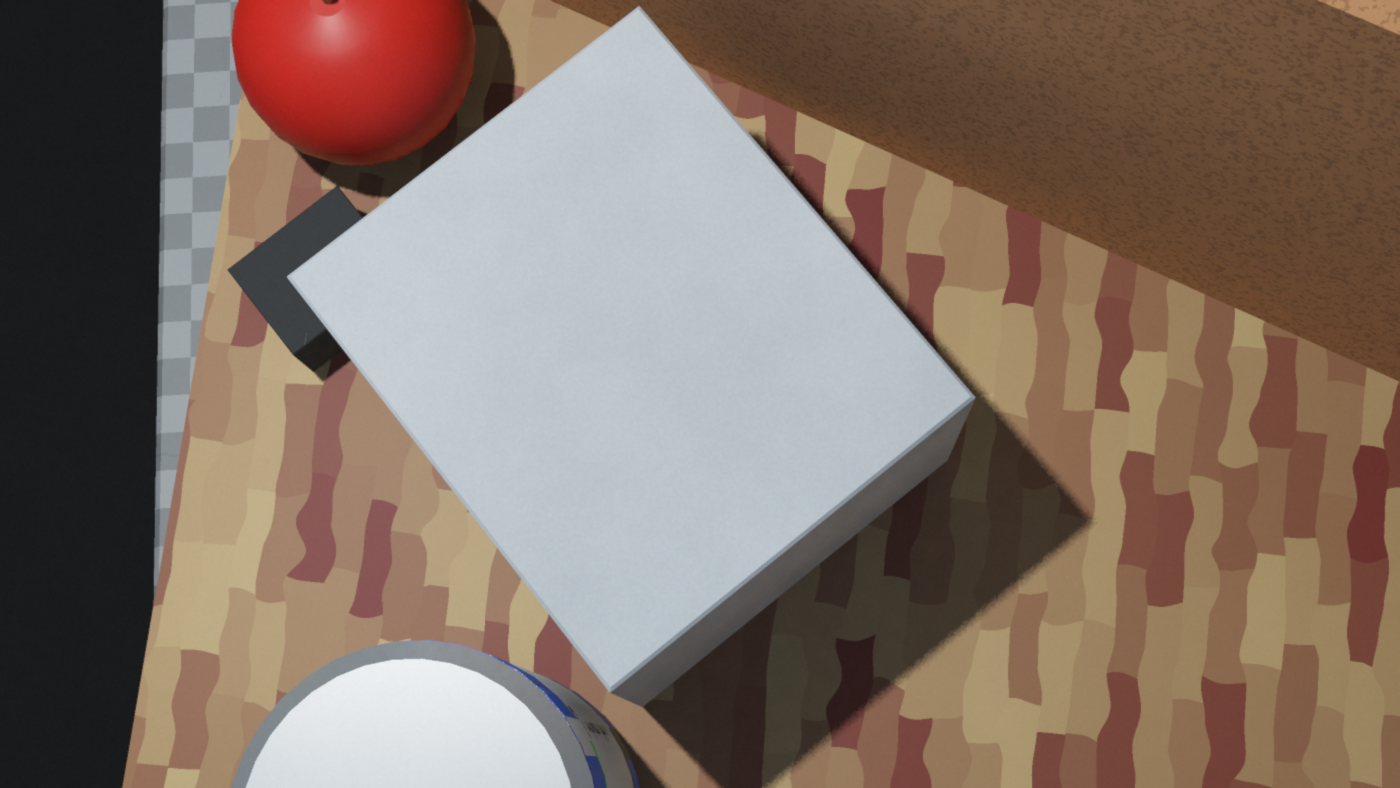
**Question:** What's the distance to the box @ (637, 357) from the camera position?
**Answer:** ~15.9 inches

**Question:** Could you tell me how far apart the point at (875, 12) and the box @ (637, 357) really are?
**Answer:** ~3.7 inches

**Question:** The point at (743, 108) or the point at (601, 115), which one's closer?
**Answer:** The point at (601, 115)

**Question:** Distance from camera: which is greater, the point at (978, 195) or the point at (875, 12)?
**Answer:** The point at (978, 195)

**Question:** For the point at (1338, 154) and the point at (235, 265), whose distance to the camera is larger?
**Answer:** The point at (235, 265)

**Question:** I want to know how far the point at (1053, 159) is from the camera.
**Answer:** ~17.6 inches

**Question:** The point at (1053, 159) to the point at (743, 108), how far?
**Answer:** ~3.7 inches

